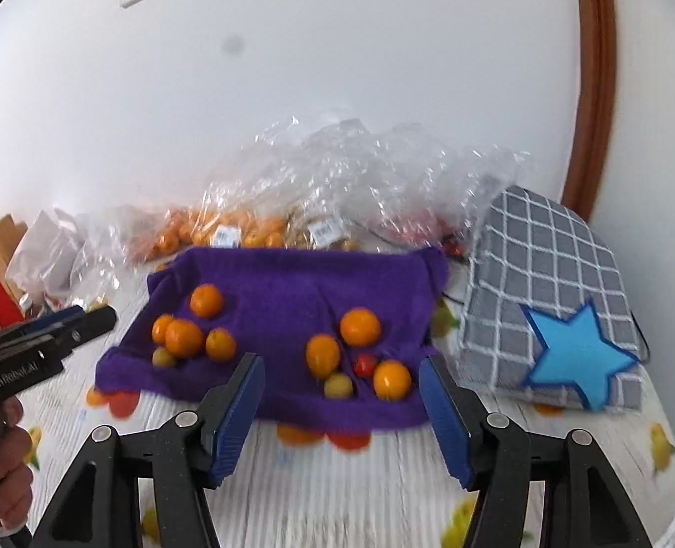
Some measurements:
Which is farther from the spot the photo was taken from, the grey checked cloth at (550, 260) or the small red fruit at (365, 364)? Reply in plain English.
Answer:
Out of the grey checked cloth at (550, 260) and the small red fruit at (365, 364), the one further from the camera is the grey checked cloth.
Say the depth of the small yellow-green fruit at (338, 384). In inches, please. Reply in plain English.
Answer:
The distance between the lens and the small yellow-green fruit at (338, 384) is 10 inches.
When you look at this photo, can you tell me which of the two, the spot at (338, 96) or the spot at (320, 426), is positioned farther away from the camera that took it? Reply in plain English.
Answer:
For the spot at (338, 96) versus the spot at (320, 426), the deeper object is the spot at (338, 96).
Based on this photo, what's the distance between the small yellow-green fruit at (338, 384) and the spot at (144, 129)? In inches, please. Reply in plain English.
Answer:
The segment joining the small yellow-green fruit at (338, 384) and the spot at (144, 129) has a length of 22 inches.
